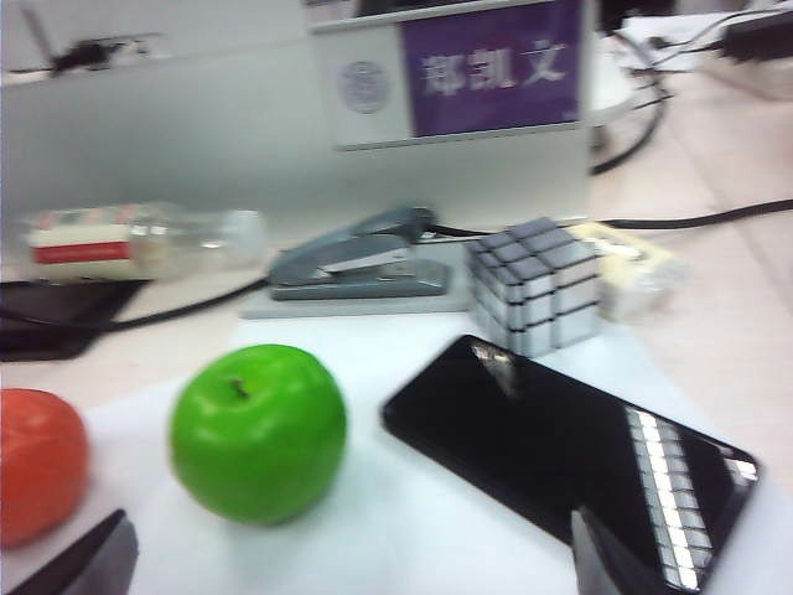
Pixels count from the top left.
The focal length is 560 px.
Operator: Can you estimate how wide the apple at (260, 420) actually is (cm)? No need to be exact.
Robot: 7
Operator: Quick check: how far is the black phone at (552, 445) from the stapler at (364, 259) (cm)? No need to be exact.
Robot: 19
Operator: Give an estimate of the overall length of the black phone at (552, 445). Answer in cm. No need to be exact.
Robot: 16
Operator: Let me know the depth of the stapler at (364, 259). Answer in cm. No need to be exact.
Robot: 40
